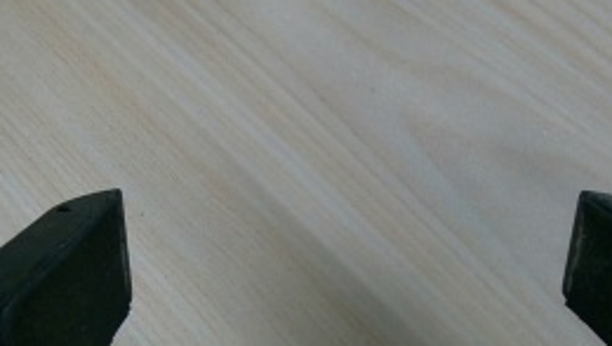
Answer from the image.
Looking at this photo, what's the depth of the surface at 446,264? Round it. 15 cm.
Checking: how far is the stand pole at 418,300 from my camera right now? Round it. No stand pole in this image.
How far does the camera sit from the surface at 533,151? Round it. 15 cm.
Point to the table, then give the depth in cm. 276,76, 17 cm
